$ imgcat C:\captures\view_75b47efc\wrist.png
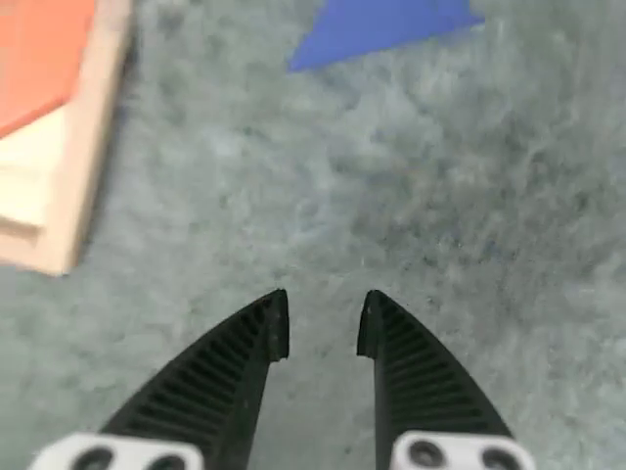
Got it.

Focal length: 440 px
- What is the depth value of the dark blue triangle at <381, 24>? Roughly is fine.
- 0.15 metres
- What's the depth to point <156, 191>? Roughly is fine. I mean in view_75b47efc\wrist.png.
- 0.16 metres
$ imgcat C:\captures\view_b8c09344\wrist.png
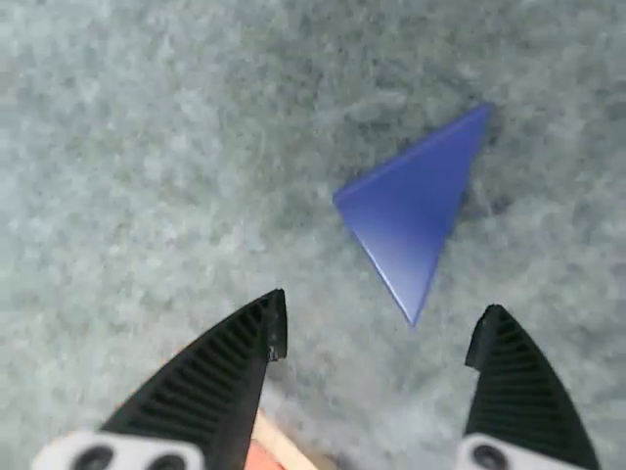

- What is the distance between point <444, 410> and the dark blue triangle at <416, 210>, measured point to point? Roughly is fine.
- 0.07 metres
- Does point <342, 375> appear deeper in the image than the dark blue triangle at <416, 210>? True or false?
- true
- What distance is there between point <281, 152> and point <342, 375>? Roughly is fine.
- 0.08 metres
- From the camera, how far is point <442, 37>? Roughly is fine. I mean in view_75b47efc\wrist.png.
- 0.16 metres
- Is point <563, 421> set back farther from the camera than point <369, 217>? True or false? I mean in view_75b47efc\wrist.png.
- true
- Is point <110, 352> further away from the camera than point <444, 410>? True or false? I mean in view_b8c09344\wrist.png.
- true
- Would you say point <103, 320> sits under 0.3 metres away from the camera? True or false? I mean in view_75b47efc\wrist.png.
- true
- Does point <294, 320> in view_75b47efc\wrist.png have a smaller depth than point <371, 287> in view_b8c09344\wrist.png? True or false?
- false
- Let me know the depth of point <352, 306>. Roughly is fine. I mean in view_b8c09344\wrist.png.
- 0.15 metres
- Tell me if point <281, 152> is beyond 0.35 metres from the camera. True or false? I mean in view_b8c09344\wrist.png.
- false
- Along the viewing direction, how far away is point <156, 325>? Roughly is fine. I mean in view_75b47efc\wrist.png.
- 0.17 metres
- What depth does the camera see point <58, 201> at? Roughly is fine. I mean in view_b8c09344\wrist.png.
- 0.16 metres
